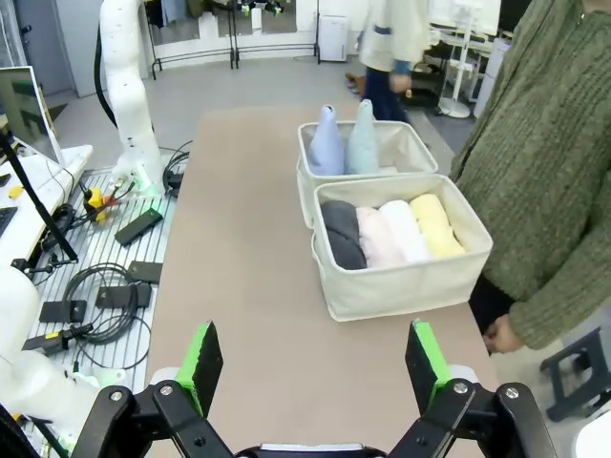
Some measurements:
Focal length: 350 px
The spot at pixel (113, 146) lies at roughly 2659 millimetres from the camera.
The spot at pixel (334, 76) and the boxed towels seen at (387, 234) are 3454 millimetres apart.
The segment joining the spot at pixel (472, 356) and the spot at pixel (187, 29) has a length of 4498 millimetres.
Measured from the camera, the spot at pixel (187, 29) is 3583 millimetres away.
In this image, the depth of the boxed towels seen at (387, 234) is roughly 646 millimetres.
